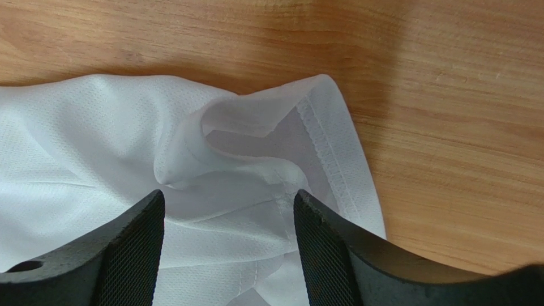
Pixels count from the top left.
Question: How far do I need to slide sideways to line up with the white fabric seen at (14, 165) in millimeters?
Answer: left: 102 mm

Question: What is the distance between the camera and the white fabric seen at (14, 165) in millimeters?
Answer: 171 mm

